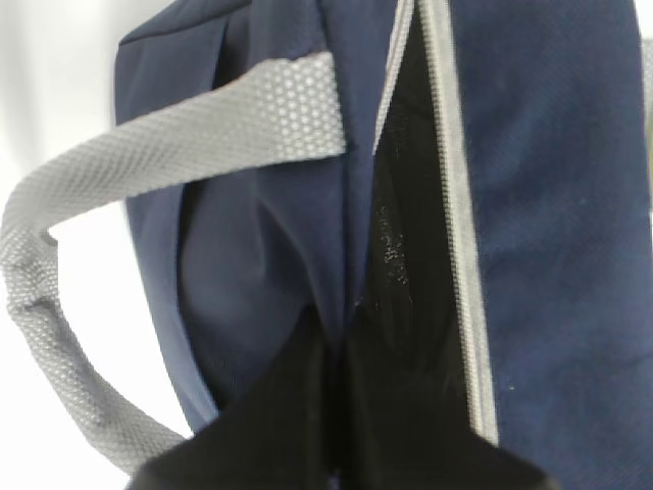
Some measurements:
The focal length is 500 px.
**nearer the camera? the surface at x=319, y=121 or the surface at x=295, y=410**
That would be the surface at x=295, y=410.

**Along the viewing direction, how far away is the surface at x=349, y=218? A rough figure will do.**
Roughly 107 mm.

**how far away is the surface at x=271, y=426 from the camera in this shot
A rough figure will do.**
69 mm.

